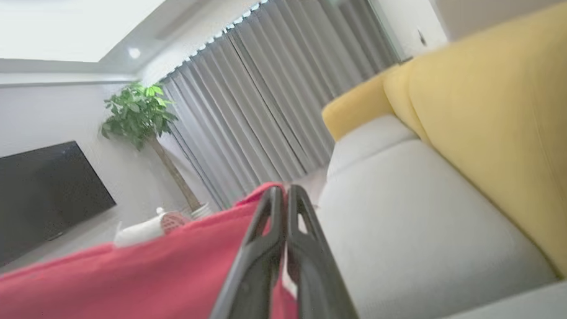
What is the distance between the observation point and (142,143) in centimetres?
361.7

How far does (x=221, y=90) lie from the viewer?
3899 mm

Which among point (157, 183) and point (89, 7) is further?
point (157, 183)

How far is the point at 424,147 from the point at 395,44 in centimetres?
217.9

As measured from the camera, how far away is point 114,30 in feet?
9.620

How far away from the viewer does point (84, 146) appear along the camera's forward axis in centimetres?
292.5

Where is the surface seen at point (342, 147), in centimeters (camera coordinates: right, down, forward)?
(43.1, -8.8, 223.6)

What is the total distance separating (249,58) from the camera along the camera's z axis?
372.3 centimetres

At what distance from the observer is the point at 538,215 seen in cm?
51.1

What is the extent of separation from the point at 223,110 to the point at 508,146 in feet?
12.066

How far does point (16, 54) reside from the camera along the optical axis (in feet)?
7.814

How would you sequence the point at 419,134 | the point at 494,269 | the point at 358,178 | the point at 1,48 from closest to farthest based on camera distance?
1. the point at 494,269
2. the point at 358,178
3. the point at 419,134
4. the point at 1,48

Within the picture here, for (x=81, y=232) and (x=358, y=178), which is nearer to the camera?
(x=358, y=178)

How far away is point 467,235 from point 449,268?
9.5 cm

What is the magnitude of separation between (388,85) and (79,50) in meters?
2.835

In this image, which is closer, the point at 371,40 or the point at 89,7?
the point at 89,7

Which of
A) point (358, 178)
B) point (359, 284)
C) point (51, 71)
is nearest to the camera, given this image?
point (359, 284)

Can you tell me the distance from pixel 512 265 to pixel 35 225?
2734 mm

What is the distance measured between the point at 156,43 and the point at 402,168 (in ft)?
11.572

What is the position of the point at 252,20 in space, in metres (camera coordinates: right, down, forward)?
(-0.359, -1.626, 3.620)

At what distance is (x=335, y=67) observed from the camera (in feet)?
11.525

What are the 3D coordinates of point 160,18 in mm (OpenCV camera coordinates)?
(-1305, -1496, 3264)

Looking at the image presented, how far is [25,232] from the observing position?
81.17 inches
